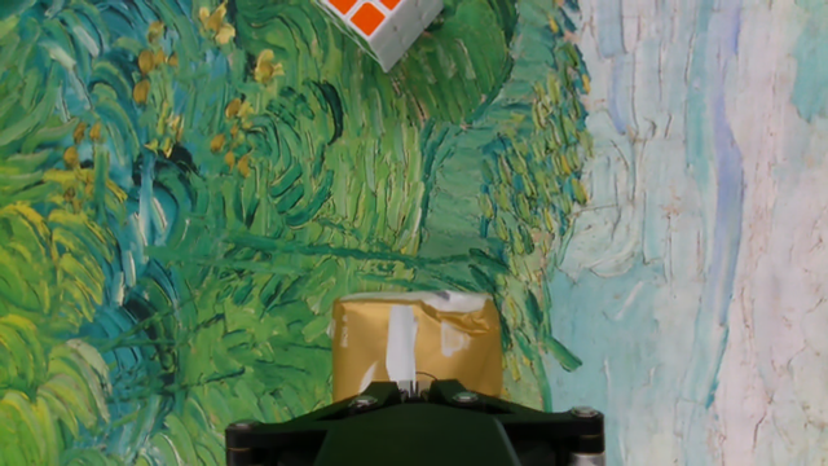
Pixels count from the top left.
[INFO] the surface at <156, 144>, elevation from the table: 0.0 inches
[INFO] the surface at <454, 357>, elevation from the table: 2.1 inches
